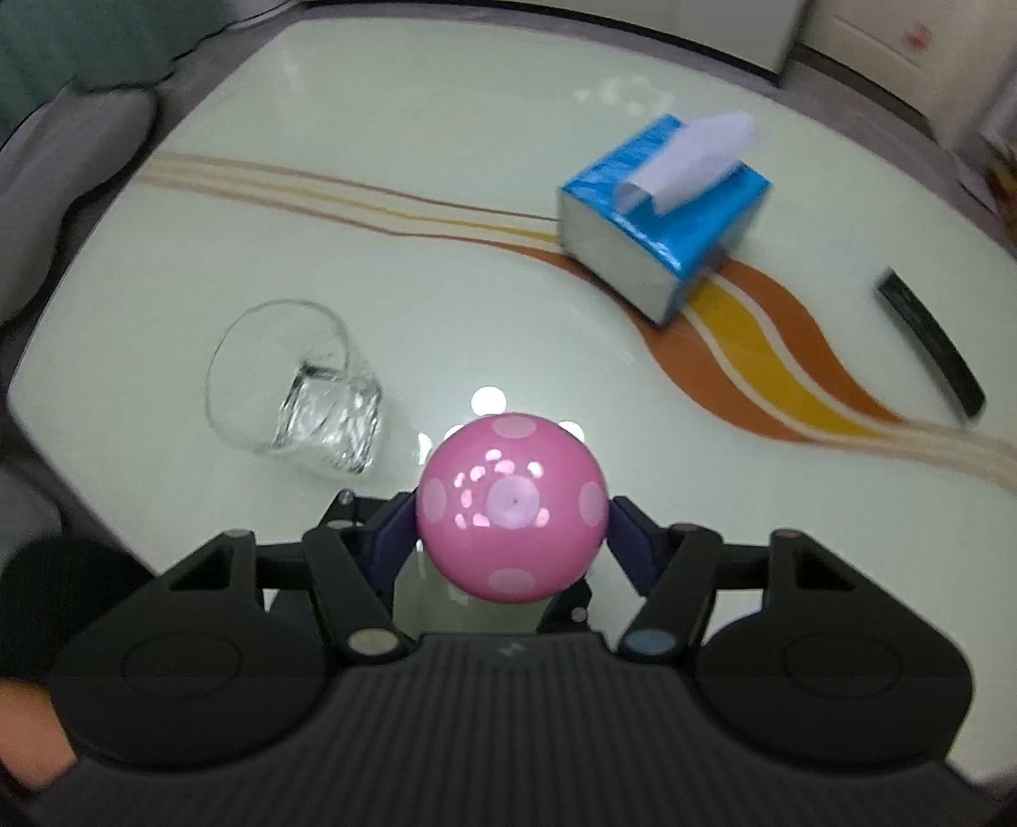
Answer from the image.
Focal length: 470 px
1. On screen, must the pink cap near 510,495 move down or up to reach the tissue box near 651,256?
up
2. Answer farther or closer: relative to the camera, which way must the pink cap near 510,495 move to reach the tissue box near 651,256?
farther
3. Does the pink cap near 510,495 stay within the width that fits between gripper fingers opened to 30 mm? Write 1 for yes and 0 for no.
0
